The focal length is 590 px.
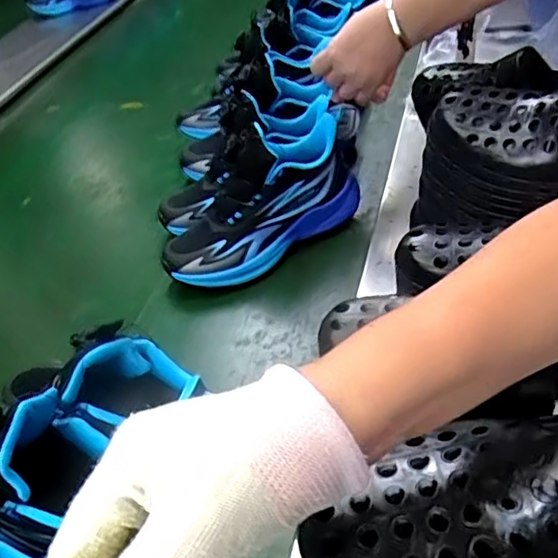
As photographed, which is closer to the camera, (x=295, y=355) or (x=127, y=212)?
(x=295, y=355)

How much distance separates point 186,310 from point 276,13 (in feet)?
1.734

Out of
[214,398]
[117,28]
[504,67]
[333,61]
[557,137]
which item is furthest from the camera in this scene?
[117,28]

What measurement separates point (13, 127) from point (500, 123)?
0.979 m

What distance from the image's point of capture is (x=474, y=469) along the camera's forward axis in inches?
10.72

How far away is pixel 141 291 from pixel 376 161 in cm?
37.7

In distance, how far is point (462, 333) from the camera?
0.760 feet

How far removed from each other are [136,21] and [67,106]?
483 millimetres

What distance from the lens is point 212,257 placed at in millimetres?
664

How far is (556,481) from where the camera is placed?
0.244 metres

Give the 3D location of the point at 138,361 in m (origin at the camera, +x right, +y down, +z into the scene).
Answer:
(-0.114, 0.067, 0.483)

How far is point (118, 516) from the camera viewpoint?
20.6 centimetres

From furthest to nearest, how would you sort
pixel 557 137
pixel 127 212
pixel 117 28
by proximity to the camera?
pixel 117 28 → pixel 127 212 → pixel 557 137

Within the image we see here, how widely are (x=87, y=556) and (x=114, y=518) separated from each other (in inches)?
0.59

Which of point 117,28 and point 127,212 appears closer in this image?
point 127,212

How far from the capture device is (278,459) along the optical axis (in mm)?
198

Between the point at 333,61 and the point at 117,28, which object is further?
the point at 117,28

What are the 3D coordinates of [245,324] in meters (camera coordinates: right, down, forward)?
(-0.035, 0.048, 0.626)

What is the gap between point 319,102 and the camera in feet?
2.476

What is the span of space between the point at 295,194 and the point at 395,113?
33.5cm

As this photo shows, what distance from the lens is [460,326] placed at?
233mm

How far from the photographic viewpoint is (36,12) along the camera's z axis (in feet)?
5.253

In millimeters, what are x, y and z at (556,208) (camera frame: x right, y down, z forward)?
(125, -32, 269)
